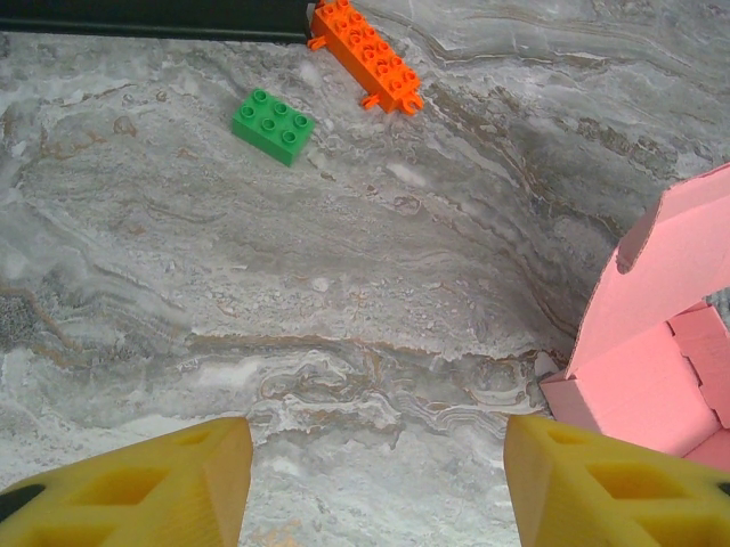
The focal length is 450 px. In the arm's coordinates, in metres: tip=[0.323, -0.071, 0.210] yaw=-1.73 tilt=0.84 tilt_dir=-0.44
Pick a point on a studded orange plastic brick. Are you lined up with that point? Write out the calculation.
Studded orange plastic brick: pixel (340, 29)
Going straight down, the gripper lands at: (283, 438)
Error right in the picture ≈ 0.020 m
Error up in the picture ≈ 0.299 m
Picture right, in the arm's axes = (cos(yaw), sin(yaw)) = (cos(-1.73), sin(-1.73)) = (-0.159, -0.987)
Picture up, in the arm's axes = (-sin(yaw), cos(yaw)) = (0.987, -0.159)
Move = error right * picture right + error up * picture up = 0.020 * (-0.159, -0.987) + 0.299 * (0.987, -0.159) = (0.292, -0.067) m
New position = tip + move = (0.323, -0.071) + (0.292, -0.067) = (0.615, -0.138) m
Length of the move = sqrt(0.292^2 + (-0.067)^2) = 0.300 m
Lined up (within 0.02 m)? 0.300 >= 0.02, so no
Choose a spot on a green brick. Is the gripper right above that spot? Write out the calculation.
Green brick: pixel (265, 122)
Going straight down, the gripper lands at: (283, 438)
Error right in the picture ≈ -0.029 m
Error up in the picture ≈ 0.204 m
Picture right, in the arm's axes = (cos(yaw), sin(yaw)) = (cos(-1.73), sin(-1.73)) = (-0.159, -0.987)
Picture up, in the arm's axes = (-sin(yaw), cos(yaw)) = (0.987, -0.159)
Move = error right * picture right + error up * picture up = -0.029 * (-0.159, -0.987) + 0.204 * (0.987, -0.159) = (0.206, -0.004) m
New position = tip + move = (0.323, -0.071) + (0.206, -0.004) = (0.529, -0.075) m
Length of the move = sqrt(0.206^2 + (-0.004)^2) = 0.206 m
Lined up (within 0.02 m)? 0.206 >= 0.02, so no
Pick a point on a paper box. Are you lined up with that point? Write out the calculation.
Paper box: pixel (645, 381)
Going straight down, the gripper lands at: (283, 438)
Error right in the picture ≈ 0.285 m
Error up in the picture ≈ 0.043 m
Picture right, in the arm's axes = (cos(yaw), sin(yaw)) = (cos(-1.73), sin(-1.73)) = (-0.159, -0.987)
Picture up, in the arm's axes = (-sin(yaw), cos(yaw)) = (0.987, -0.159)
Move = error right * picture right + error up * picture up = 0.285 * (-0.159, -0.987) + 0.043 * (0.987, -0.159) = (-0.003, -0.288) m
New position = tip + move = (0.323, -0.071) + (-0.003, -0.288) = (0.320, -0.359) m
Length of the move = sqrt((-0.003)^2 + (-0.288)^2) = 0.288 m
Lined up (within 0.02 m)? 0.288 >= 0.02, so no
